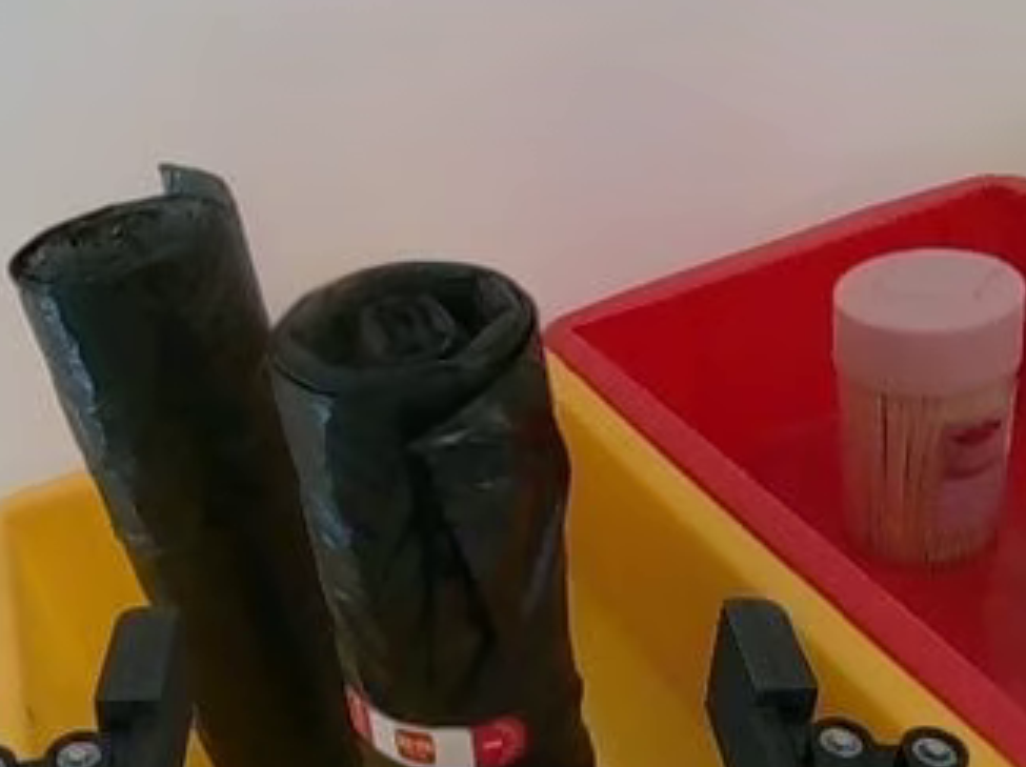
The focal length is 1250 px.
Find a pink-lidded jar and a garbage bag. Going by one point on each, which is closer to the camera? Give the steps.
Pink-lidded jar: at (926, 320), depth ~ 35.8 cm
Garbage bag: at (140, 295), depth ~ 26.2 cm
Comparison: 26.2 < 35.8
Closer: garbage bag
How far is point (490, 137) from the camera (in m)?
0.44
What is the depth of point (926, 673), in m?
0.26
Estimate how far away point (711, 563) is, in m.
0.31
